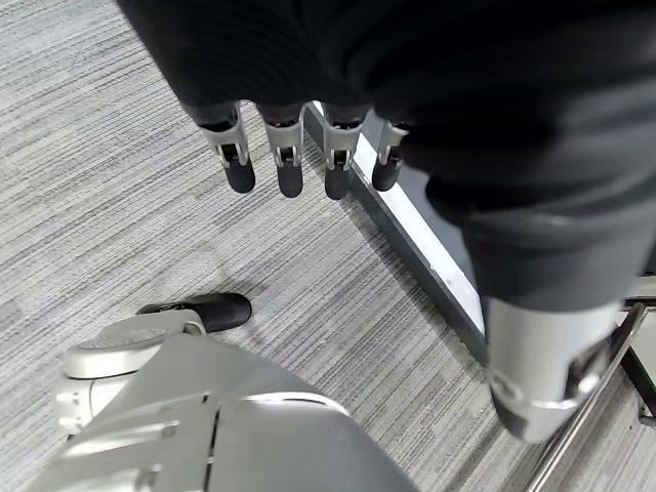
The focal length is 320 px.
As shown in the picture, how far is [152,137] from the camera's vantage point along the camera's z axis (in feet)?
1.90

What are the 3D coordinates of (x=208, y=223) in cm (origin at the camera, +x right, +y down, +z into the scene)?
(-23.4, -7.4, 59.2)

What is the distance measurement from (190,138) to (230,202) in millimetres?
138

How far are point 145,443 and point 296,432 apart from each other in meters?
0.05

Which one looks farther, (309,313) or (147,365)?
(309,313)

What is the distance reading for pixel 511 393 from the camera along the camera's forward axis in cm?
9.5

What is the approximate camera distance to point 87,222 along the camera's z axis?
20.90 inches

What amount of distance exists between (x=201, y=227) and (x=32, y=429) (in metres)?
0.40

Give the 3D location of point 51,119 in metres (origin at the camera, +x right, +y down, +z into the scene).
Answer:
(-0.475, -0.243, 0.533)

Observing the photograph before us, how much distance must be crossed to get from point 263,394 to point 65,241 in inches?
22.72

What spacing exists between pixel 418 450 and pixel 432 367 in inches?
6.69

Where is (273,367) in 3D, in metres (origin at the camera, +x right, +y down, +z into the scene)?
(-0.028, 0.047, 0.146)

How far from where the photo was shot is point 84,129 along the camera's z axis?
547 mm

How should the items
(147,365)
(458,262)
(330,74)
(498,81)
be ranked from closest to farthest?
(498,81) → (330,74) → (147,365) → (458,262)

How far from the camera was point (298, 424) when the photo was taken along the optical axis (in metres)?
0.10

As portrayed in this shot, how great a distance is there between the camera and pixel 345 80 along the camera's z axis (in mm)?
66

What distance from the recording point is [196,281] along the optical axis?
573 millimetres

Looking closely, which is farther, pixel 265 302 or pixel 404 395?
pixel 404 395

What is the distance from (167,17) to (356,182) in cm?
56.8

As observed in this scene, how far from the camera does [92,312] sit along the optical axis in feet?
1.70

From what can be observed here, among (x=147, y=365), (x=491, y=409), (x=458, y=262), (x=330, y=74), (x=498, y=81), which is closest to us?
(x=498, y=81)

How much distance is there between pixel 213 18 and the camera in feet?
0.18
